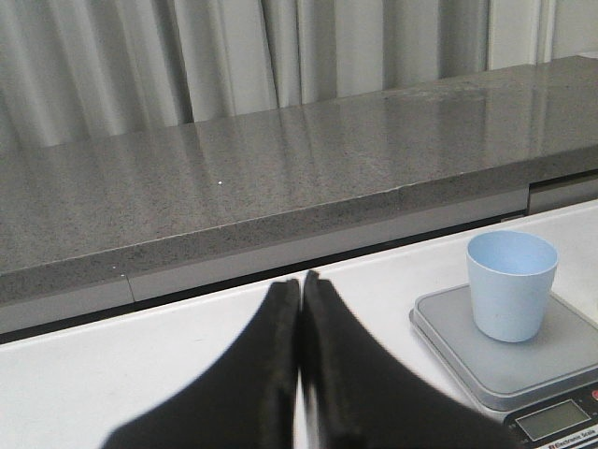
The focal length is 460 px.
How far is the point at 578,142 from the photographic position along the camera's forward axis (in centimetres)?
69.5

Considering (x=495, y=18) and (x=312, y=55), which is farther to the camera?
(x=495, y=18)

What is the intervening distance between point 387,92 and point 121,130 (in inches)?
26.23

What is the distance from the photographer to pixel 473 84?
113.7 centimetres

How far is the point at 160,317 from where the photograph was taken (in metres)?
0.582

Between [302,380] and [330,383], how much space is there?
38 mm

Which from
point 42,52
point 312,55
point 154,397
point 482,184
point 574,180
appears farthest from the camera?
point 312,55

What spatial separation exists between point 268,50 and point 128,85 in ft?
1.131

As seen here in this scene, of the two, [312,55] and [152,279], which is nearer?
[152,279]

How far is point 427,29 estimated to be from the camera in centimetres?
121.3

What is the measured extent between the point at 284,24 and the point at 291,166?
50.1 cm

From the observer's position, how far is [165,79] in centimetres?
108.1

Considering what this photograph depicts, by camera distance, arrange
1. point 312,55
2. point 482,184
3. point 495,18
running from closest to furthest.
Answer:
point 482,184, point 312,55, point 495,18

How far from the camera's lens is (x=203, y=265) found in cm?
60.4

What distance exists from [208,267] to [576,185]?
57.2 centimetres

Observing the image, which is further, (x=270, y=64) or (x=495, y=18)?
(x=495, y=18)

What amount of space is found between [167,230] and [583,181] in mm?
628

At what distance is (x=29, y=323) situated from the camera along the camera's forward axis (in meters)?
0.577

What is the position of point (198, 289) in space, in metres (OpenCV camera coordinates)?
(-0.136, 0.115, 0.617)

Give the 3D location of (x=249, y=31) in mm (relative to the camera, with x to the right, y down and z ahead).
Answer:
(-120, -407, 1087)

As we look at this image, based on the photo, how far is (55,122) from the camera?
105.6cm

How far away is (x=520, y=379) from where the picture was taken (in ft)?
1.282

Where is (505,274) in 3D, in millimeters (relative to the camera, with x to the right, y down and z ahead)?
(170, 58, 380)
